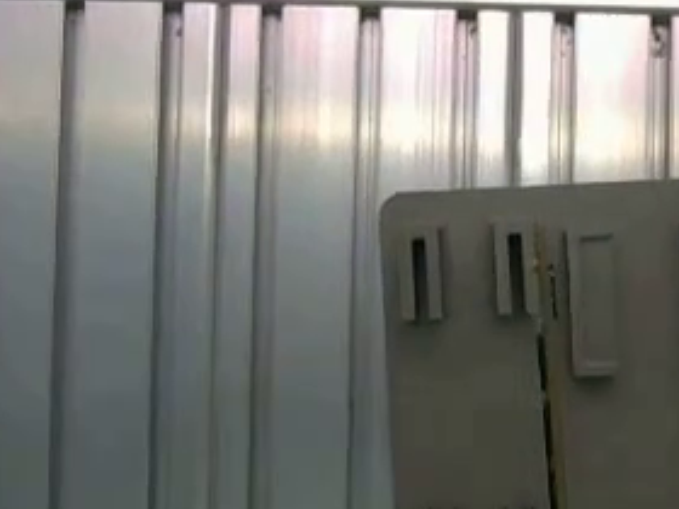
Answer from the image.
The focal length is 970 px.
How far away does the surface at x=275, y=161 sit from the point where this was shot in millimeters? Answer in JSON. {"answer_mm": 399}
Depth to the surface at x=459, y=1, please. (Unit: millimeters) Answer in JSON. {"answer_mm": 387}
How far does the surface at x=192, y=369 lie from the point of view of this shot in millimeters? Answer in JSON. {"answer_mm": 401}
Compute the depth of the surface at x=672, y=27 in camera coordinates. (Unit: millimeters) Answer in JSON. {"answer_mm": 375}
